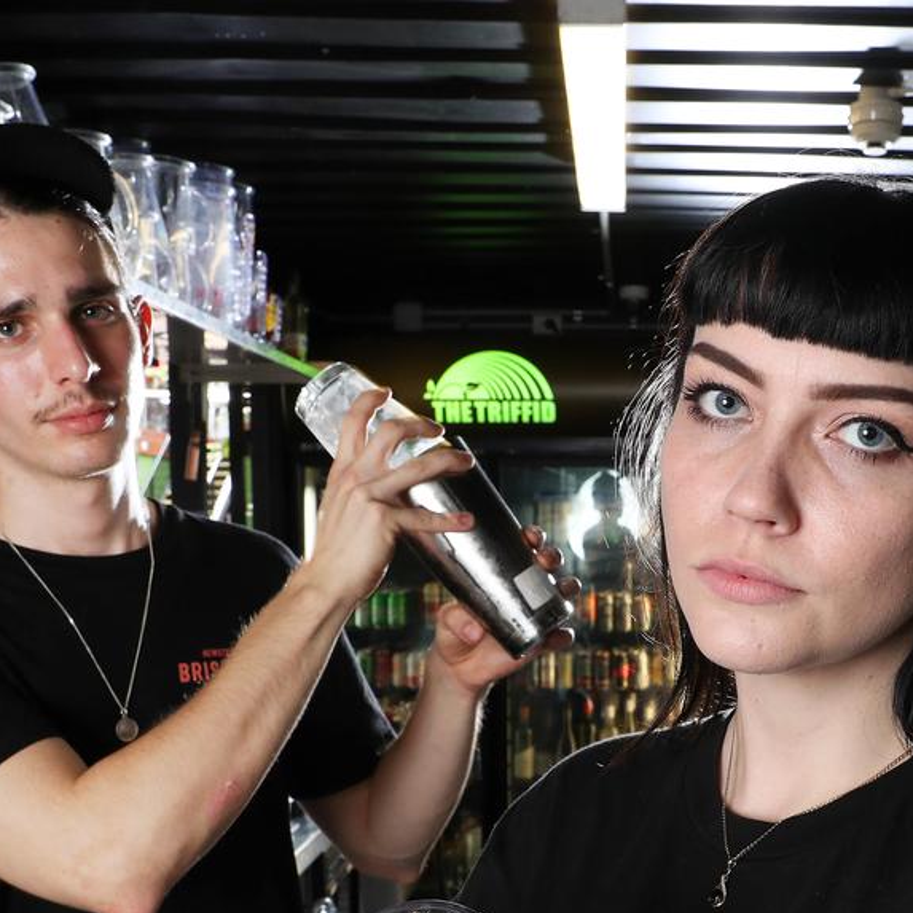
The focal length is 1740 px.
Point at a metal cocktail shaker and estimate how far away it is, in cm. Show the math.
Pixel: (456, 553)
Opposite edges: (321, 372), (548, 631)
Size in the image = √((548 − 321)² + (631 − 372)²) = 344 px
Physical size ≈ 28.2 cm
Depth = focal length × physical size ÷ size in the image = 1740 × 28.2 ÷ 344 = 142.6 cm
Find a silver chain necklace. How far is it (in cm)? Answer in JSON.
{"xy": [137, 646], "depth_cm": 154.4}
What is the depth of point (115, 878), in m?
1.326
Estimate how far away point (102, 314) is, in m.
1.531
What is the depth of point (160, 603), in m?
1.576
